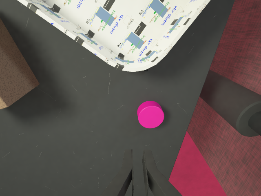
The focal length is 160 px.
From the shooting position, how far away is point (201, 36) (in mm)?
271

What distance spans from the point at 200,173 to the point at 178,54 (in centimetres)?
134.3

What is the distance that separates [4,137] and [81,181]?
0.202m

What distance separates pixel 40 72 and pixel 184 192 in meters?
1.574

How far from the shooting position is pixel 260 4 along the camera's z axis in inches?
22.91

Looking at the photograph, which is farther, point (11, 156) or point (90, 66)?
point (11, 156)

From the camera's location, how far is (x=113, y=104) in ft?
1.038

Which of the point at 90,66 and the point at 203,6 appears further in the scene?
the point at 90,66

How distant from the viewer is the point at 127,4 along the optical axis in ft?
0.797

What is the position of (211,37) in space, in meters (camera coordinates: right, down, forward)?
(0.140, -0.104, 0.273)

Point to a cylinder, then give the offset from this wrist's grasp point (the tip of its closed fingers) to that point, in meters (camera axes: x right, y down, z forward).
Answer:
(150,114), offset (0.032, -0.013, 0.178)

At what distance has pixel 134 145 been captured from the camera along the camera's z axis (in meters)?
0.364

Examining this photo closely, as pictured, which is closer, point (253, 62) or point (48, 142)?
point (48, 142)

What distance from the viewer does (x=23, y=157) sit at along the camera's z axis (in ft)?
1.184

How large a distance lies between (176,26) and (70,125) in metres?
0.271

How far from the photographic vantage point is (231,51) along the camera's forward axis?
0.703 metres

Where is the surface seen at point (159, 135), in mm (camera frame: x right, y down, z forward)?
(67, 85, 356)

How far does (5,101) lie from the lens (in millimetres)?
208
